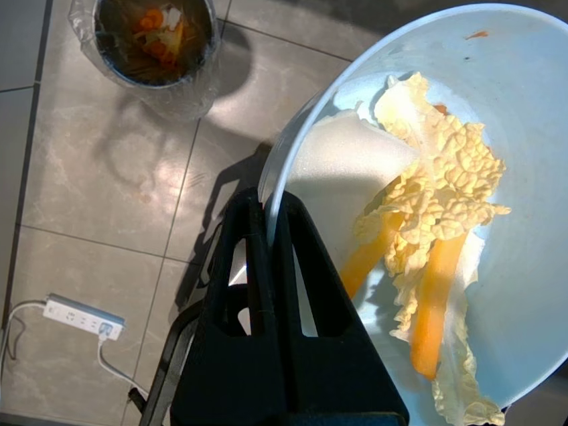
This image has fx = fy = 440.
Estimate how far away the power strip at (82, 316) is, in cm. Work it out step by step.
Physical span ≈ 21.2 cm
Endpoints: (46, 304), (121, 330)
Apparent span = √((121 - 46)² + (330 - 304)²) = 79 px
Depth = focal length · physical span / apparent span = 440 · 21.2 / 79 = 118.1 cm
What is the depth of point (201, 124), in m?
1.068
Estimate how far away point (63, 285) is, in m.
1.193
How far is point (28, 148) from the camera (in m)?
1.054
